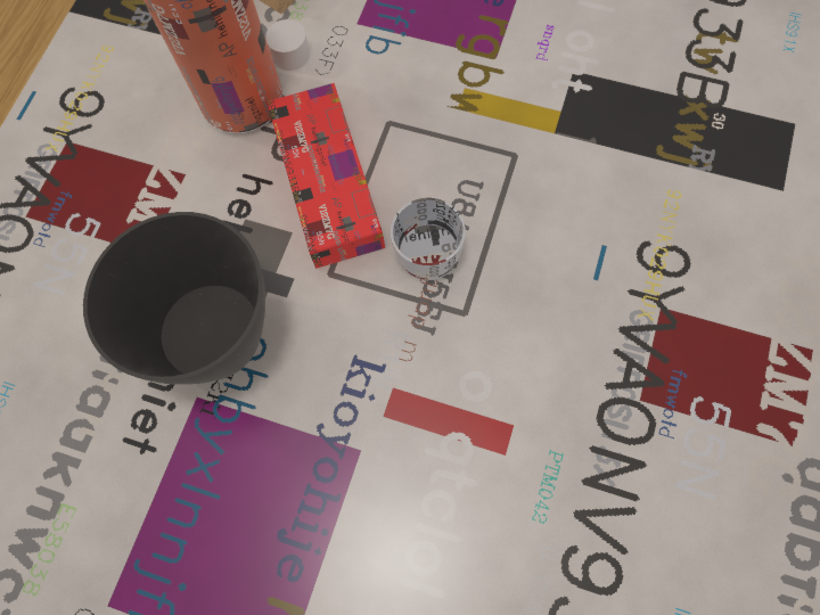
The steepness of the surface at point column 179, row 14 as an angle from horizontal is 90°.
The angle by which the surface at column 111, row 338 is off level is 79°.
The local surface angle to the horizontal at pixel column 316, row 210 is 0°.
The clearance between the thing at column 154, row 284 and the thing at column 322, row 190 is 1.3in.
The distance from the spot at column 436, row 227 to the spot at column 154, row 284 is 6.4in.
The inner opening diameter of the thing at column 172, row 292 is 3.3in.
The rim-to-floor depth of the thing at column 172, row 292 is 2.4in.
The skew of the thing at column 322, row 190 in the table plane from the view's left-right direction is 73°.
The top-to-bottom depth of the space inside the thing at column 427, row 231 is 1.0in.
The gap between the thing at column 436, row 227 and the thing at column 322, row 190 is 0.2in.
